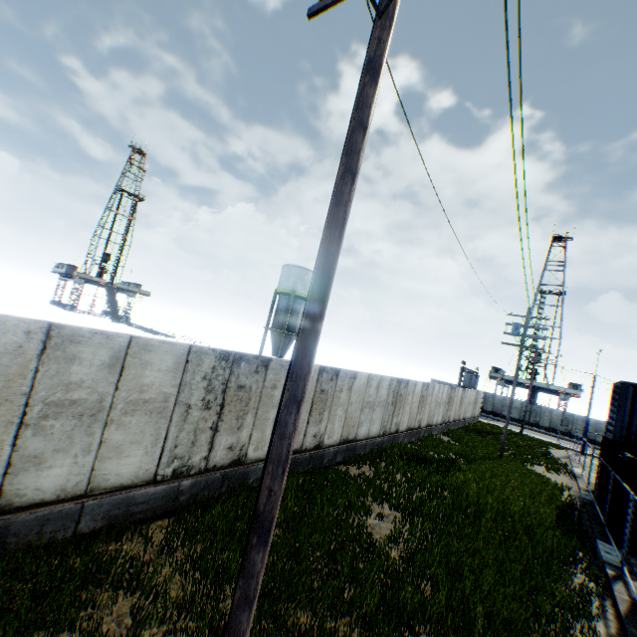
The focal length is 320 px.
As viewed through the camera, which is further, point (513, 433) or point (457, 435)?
point (513, 433)

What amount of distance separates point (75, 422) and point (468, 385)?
160 feet

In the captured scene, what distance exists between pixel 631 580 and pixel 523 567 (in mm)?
3697

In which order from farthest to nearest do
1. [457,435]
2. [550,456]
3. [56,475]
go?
[550,456], [457,435], [56,475]

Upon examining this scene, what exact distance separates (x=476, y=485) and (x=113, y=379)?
13.9m

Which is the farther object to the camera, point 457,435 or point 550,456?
point 550,456

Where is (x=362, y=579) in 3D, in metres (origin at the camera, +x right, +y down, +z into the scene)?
(0.86, 5.06, 6.16)

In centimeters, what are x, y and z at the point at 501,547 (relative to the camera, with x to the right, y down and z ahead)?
(500, 629, 873)

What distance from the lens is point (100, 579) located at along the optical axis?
16.4ft

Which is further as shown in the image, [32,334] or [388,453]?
[388,453]

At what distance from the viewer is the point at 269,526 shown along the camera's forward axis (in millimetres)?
2928

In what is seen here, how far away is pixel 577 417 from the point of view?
44062 millimetres

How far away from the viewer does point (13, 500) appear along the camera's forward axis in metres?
4.88

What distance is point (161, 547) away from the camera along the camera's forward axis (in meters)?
5.80

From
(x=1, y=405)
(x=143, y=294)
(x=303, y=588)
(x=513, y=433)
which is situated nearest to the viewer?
(x=1, y=405)

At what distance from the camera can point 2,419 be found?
4660 millimetres

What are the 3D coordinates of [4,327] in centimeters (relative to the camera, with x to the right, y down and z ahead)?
(-448, 13, 454)

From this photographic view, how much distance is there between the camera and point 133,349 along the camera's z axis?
19.6ft

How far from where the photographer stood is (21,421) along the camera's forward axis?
483 cm

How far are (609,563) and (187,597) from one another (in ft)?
39.3

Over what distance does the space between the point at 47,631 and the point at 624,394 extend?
812 inches

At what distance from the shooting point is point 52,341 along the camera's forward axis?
16.4 ft

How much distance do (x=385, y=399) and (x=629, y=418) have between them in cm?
1101
